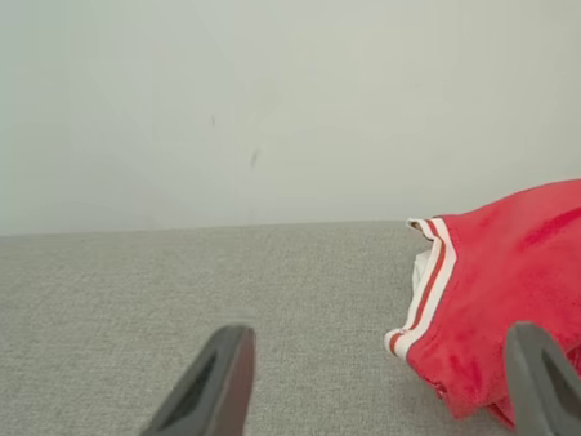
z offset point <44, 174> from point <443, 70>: 0.10 m.
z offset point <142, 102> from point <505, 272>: 0.36 m.
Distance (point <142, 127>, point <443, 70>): 0.28 m.
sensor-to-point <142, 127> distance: 0.62 m.
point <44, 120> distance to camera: 0.63 m.
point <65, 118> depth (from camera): 0.63 m.
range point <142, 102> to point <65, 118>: 0.08 m.
